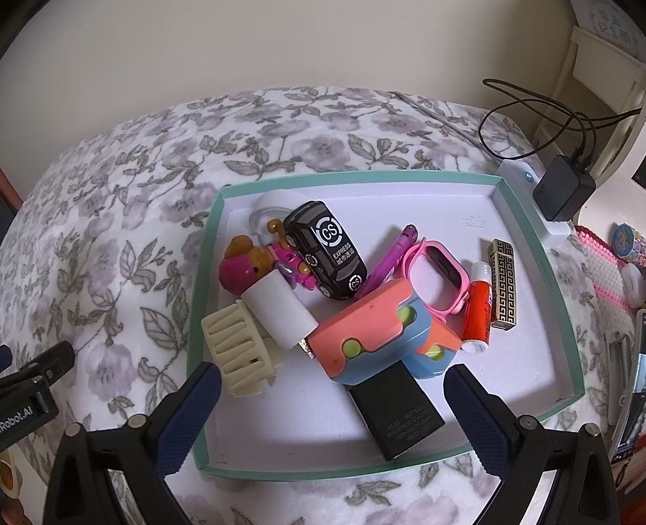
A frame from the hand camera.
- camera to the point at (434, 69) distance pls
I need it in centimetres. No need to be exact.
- approx. 36 cm
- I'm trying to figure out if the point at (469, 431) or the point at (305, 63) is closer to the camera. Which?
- the point at (469, 431)
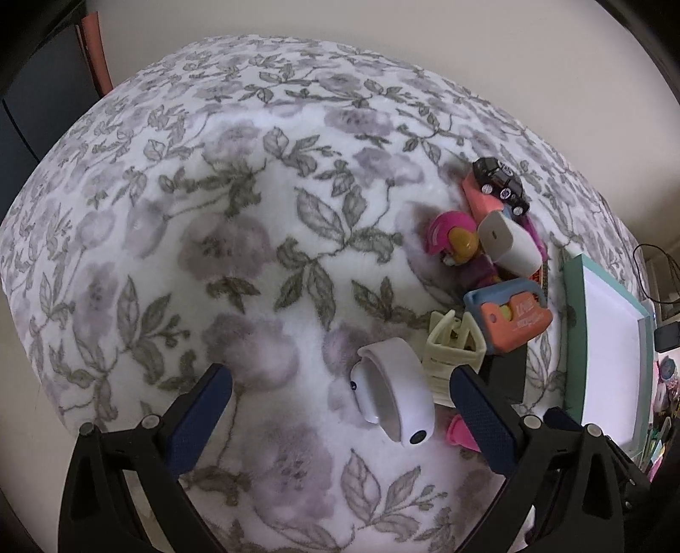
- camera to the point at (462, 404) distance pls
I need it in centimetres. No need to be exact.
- approx. 9 cm
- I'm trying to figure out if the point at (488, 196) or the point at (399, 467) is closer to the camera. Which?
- the point at (399, 467)
